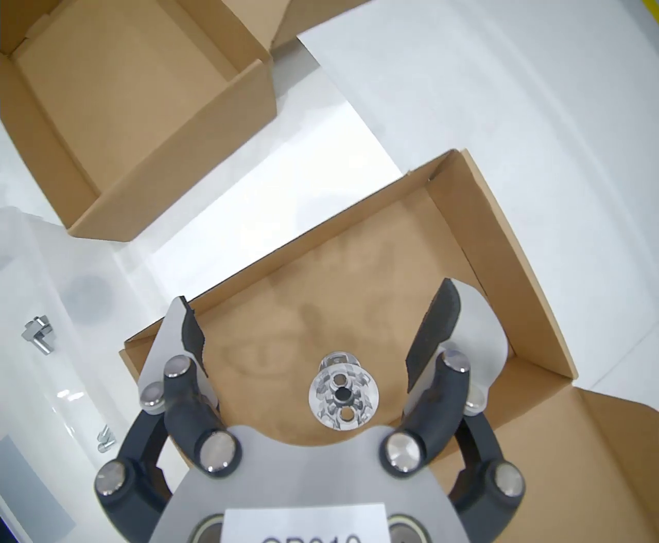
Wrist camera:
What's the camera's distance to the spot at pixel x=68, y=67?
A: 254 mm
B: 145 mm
A
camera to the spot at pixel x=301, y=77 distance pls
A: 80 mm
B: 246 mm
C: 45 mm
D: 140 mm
B
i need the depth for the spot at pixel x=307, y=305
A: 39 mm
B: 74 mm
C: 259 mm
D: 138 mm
C
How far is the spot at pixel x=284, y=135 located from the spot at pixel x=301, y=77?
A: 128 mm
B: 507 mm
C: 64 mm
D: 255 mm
C
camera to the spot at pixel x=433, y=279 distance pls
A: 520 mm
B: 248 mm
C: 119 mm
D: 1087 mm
B
